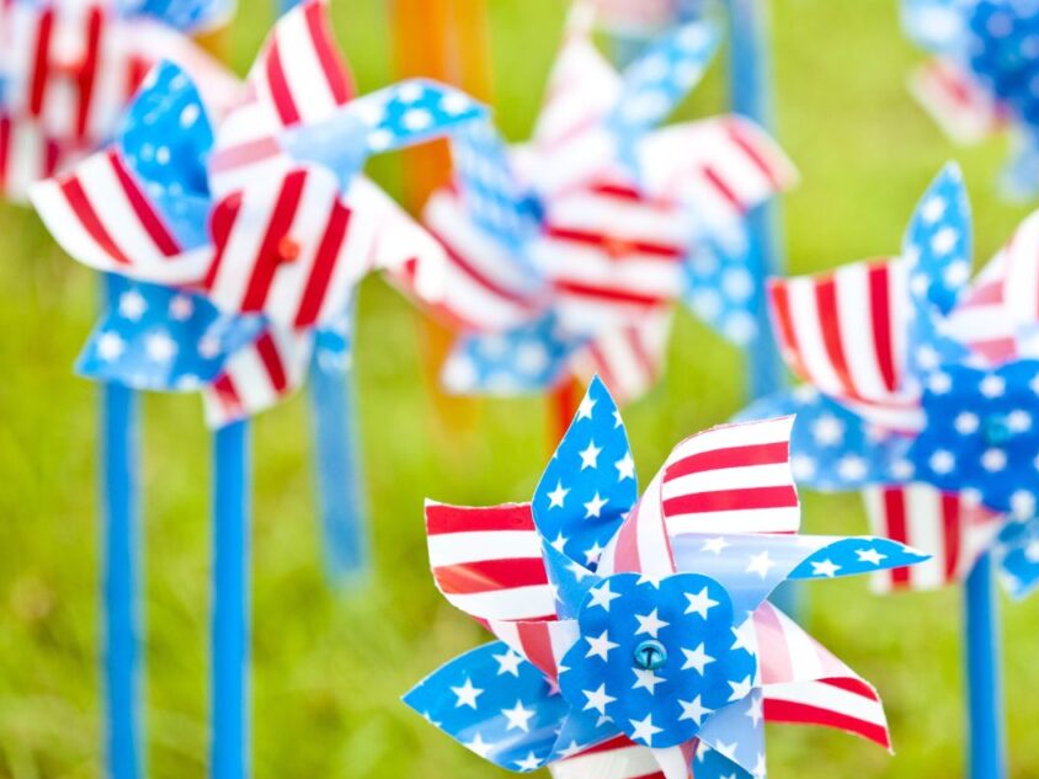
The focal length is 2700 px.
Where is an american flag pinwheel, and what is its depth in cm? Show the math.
Position in the image: (646, 627)
Edges: (420, 711), (901, 545)
Apparent span = √((901 - 420)² + (711 - 545)²) = 509 px
Real span ≈ 9.8 cm
Depth = focal length · real span / apparent span = 2700 · 9.8 / 509 = 52.0 cm
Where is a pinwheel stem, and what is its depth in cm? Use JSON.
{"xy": [123, 639], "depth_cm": 68.5}
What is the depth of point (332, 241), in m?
0.585
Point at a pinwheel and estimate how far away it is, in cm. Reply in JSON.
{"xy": [979, 414], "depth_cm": 58.5}
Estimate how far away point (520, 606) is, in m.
0.519
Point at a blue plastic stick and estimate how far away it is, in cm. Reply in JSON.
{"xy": [985, 725], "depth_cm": 61.2}
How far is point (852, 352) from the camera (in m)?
0.591
